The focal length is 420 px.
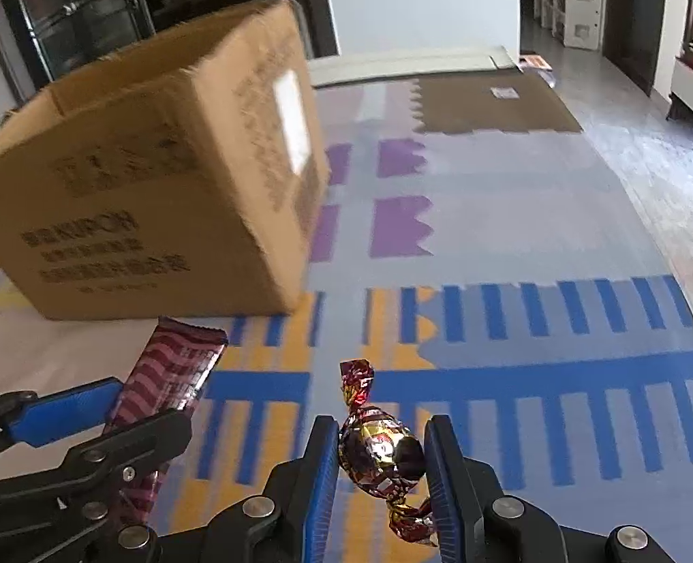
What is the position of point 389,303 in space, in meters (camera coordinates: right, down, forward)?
(0.024, 0.012, 0.233)

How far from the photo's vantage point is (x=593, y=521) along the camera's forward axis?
131mm

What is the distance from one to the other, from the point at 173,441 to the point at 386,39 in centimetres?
136.1

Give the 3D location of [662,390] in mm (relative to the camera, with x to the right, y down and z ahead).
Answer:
(156, 52, 160)

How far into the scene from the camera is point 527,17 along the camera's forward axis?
10.763 ft

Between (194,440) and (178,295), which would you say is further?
(178,295)

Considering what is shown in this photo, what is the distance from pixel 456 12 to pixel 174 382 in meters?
1.345

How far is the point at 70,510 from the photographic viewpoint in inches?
3.05

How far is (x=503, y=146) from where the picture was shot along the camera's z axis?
327 millimetres

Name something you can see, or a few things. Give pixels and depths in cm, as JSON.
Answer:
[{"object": "foil-wrapped candy", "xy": [379, 449], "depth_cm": 10.5}]

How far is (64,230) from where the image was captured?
198mm

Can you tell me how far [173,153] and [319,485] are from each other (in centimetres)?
13.7

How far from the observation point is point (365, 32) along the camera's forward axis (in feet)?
3.880

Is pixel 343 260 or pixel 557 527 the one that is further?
pixel 343 260

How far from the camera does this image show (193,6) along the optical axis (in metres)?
2.716

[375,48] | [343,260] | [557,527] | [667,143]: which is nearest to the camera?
[557,527]

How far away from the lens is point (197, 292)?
22.9cm

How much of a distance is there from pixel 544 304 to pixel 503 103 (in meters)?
0.272
